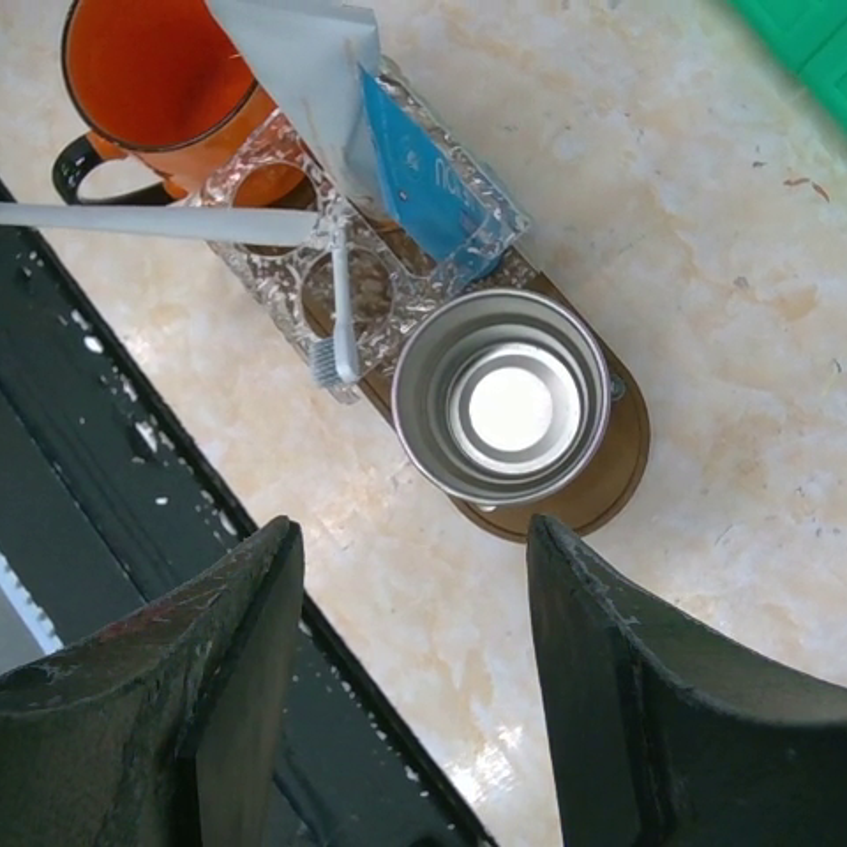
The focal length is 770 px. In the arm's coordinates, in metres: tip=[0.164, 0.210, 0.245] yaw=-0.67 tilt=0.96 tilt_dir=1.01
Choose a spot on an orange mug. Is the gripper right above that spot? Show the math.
Orange mug: at (172, 101)
Going straight down, the gripper lands at: (489, 509)
Error right in the picture ≈ -0.151 m
Error up in the picture ≈ 0.193 m
Picture right, in the arm's axes = (cos(yaw), sin(yaw)) = (cos(-0.67), sin(-0.67)) = (0.784, -0.621)
Picture up, in the arm's axes = (-sin(yaw), cos(yaw)) = (0.621, 0.784)
Move = error right × picture right + error up × picture up = -0.151 × (0.784, -0.621) + 0.193 × (0.621, 0.784) = (0.001, 0.245) m
Target = tip + move = (0.164, 0.210) + (0.001, 0.245) = (0.165, 0.455) m
Length of the move = √(0.001² + 0.245²) = 0.245 m
Lined up (within 0.02 m)? 0.245 ≥ 0.02, so no
